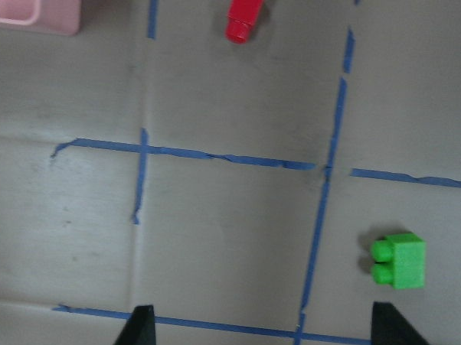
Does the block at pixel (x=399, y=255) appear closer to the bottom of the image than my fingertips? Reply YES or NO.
NO.
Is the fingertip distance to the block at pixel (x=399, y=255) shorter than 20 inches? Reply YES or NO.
YES.
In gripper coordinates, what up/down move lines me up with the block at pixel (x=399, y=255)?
2.5 inches down.
